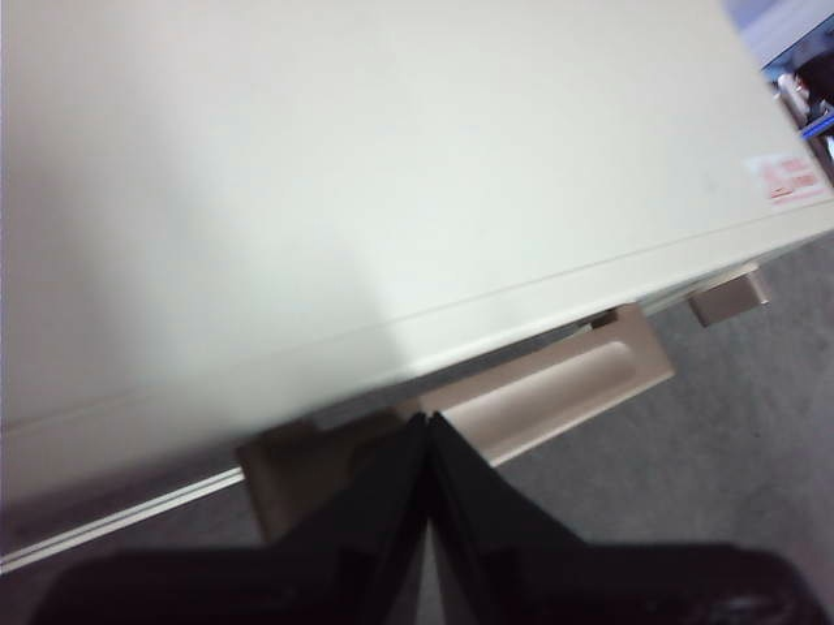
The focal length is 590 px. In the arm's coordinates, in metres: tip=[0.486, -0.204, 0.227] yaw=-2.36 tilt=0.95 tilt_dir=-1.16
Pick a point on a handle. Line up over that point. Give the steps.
Handle: pixel (547, 383)
Going straight down, the gripper lands at: (419, 461)
Error right in the image ≈ 0.044 m
Error up in the image ≈ 0.029 m
Image right, in the arm's axes = (cos(yaw), sin(yaw)) = (cos(-2.36), sin(-2.36)) = (-0.710, -0.704)
Image up, in the arm's axes = (-sin(yaw), cos(yaw)) = (0.704, -0.710)
Move = error right * image right + error up * image up = 0.044 * (-0.710, -0.704) + 0.029 * (0.704, -0.710) = (-0.011, -0.052) m
Goal = tip + move = (0.486, -0.204) + (-0.011, -0.052) = (0.475, -0.256) m
Length of the move = sqrt((-0.011)^2 + (-0.052)^2) = 0.053 m
Already lined up (within 0.02 m)? 0.053 >= 0.02, so no
